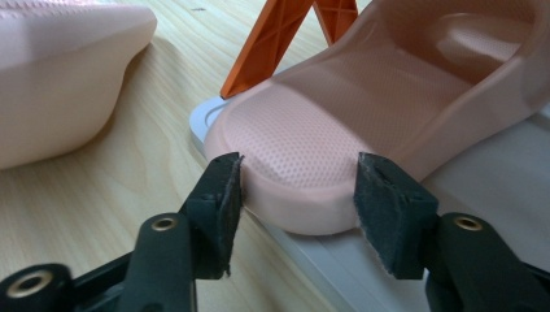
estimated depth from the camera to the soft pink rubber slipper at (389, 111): 133 mm.
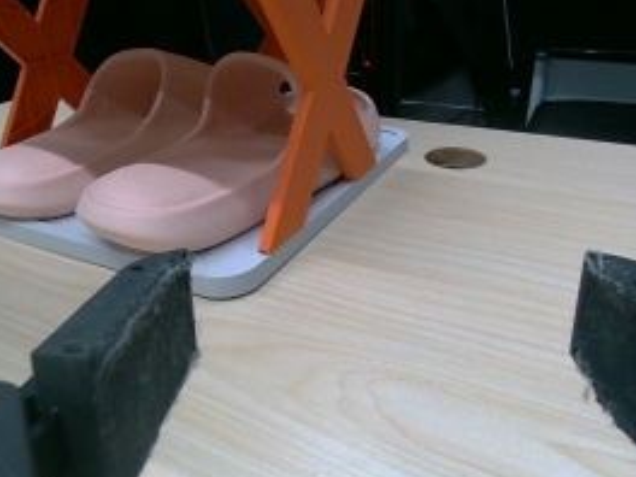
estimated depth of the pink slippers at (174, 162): 308 mm.
